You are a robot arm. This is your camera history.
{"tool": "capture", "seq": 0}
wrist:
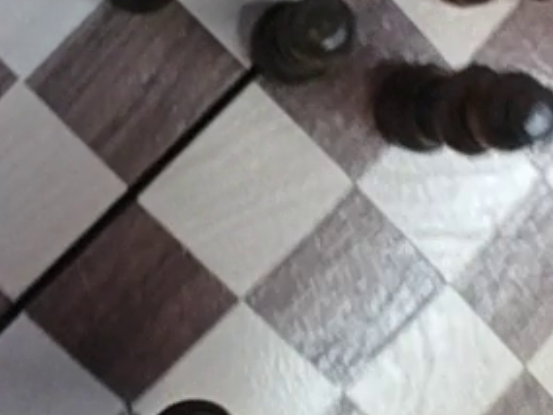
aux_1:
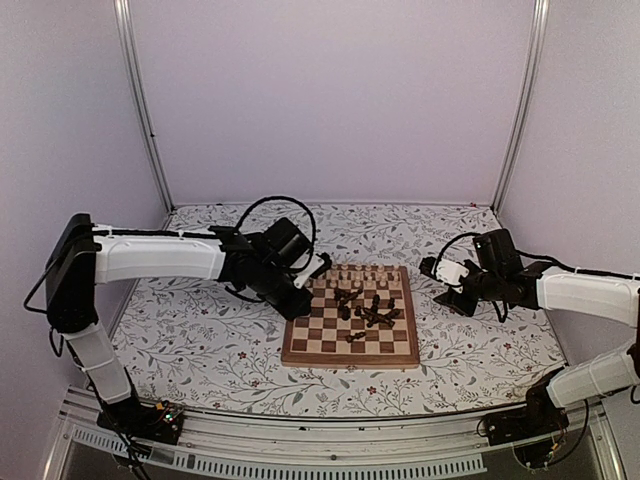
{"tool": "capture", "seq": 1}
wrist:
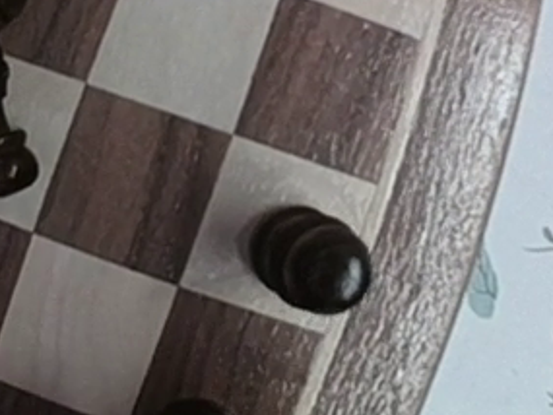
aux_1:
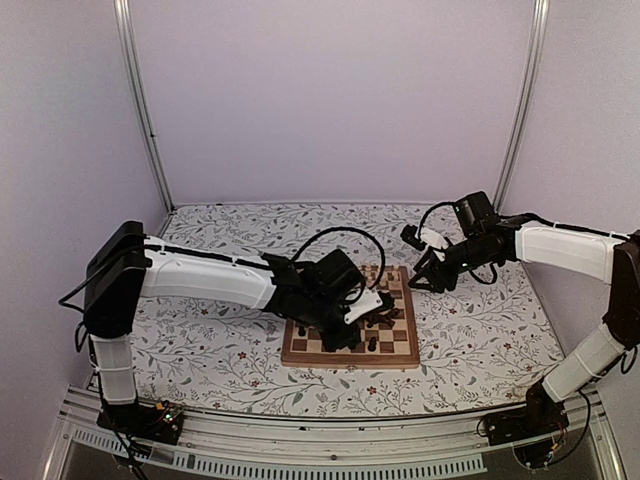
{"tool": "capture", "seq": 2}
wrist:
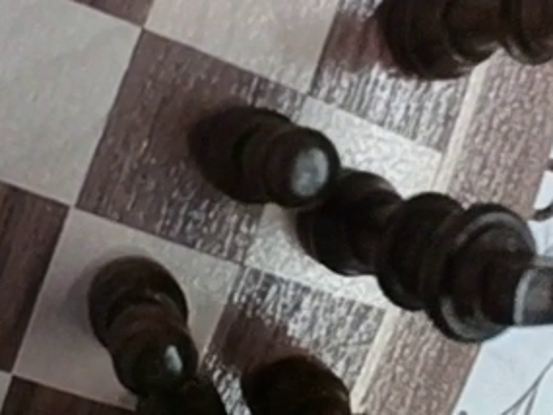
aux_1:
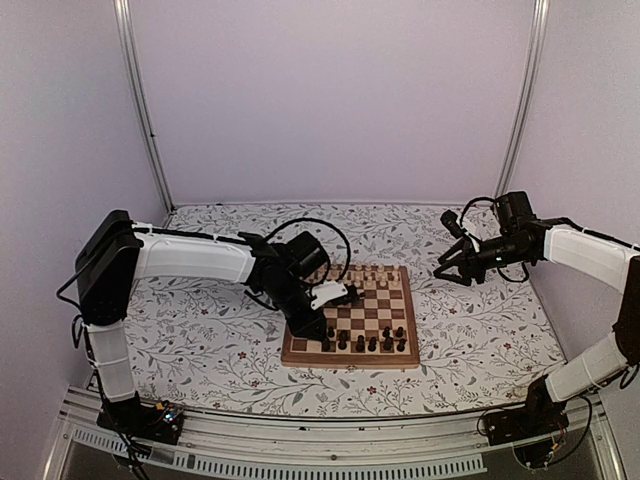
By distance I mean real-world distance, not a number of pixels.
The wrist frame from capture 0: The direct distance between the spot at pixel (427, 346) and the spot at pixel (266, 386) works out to 0.034 m.
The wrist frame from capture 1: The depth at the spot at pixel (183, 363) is 0.124 m.
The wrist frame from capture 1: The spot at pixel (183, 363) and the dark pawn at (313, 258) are 0.049 m apart.
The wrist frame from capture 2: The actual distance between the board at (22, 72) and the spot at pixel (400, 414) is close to 0.095 m.
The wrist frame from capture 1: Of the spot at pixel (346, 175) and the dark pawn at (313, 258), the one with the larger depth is the spot at pixel (346, 175).
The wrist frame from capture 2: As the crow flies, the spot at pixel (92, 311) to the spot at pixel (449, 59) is 0.071 m.
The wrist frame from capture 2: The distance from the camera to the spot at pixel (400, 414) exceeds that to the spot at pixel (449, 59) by 0.023 m.
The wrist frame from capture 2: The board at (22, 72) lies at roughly 0.095 m from the camera.
